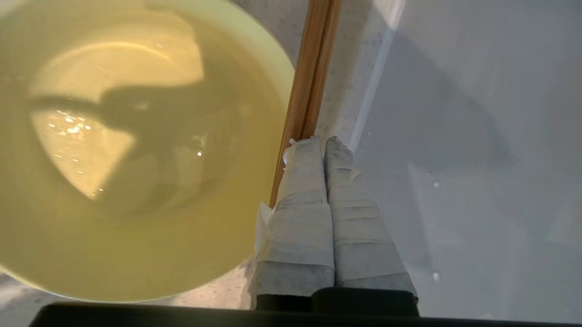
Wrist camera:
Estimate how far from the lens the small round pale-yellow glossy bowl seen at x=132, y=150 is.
Estimated at 13.9 cm.
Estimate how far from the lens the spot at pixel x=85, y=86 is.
Estimated at 12.2 cm.
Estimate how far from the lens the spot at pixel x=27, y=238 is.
Estimated at 10.5 cm.
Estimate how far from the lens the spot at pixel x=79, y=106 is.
Estimated at 12.4 cm.
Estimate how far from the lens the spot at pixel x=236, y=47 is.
Estimated at 13.1 cm.
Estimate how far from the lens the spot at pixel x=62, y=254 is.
Estimated at 11.3 cm.
